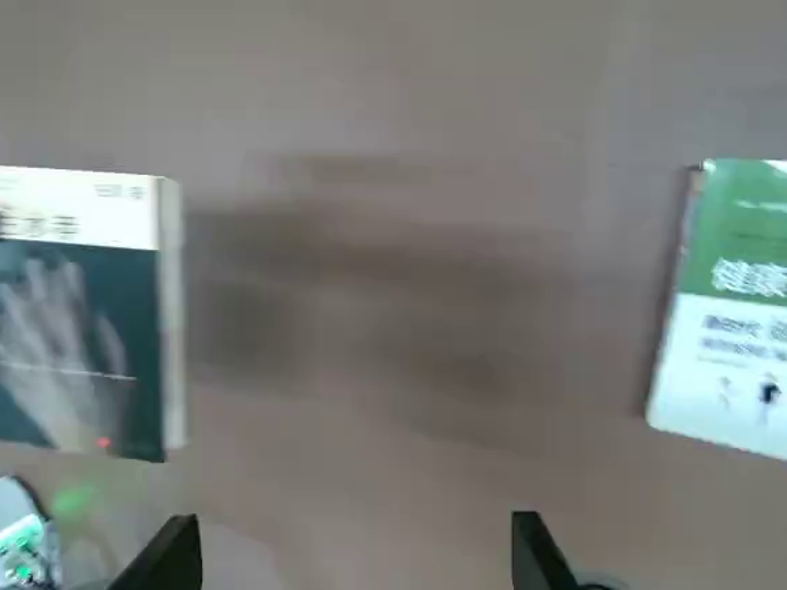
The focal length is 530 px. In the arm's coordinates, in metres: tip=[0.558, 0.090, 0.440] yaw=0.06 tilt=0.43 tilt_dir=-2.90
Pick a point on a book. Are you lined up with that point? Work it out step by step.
Book: at (738, 378)
Going straight down, the gripper lands at: (556, 308)
Offset right in the picture ≈ 0.159 m
Offset up in the picture ≈ -0.047 m
Picture right, in the arm's axes = (cos(yaw), sin(yaw)) = (cos(0.06), sin(0.06)) = (0.998, 0.060)
Picture up, in the arm's axes = (-sin(yaw), cos(yaw)) = (-0.060, 0.998)
Move = offset right · picture right + offset up · picture up = 0.159 · (0.998, 0.060) + (-0.047) · (-0.060, 0.998) = (0.162, -0.037) m
Goal = tip + move = (0.558, 0.090) + (0.162, -0.037) = (0.720, 0.053) m
Length of the move = √(0.162² + (-0.037)²) = 0.166 m
Lined up (within 0.02 m)? 0.166 ≥ 0.02, so no
